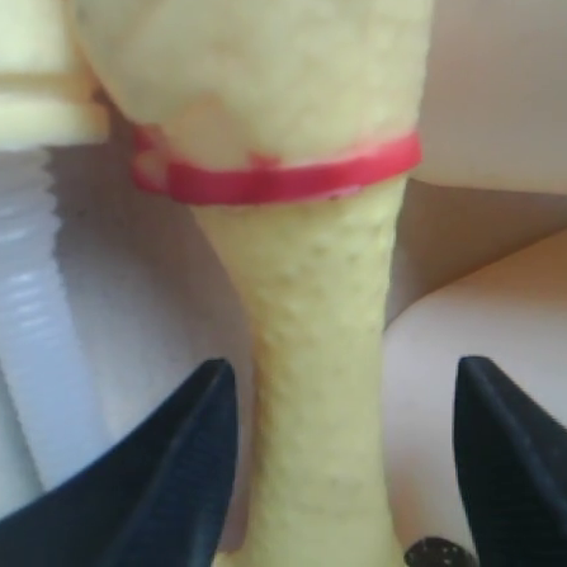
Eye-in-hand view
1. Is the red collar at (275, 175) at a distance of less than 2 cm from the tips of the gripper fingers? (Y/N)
N
